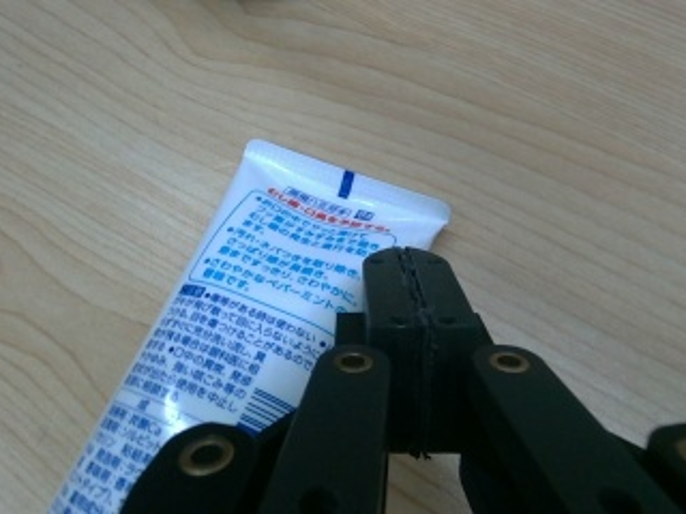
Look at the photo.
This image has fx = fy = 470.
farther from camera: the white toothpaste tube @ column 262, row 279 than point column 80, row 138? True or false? false
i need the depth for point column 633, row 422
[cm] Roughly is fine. 11 cm
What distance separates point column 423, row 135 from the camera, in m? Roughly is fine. 0.14 m
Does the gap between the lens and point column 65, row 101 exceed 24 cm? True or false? false
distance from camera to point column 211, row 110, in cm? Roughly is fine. 15 cm
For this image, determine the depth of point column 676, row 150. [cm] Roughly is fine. 14 cm
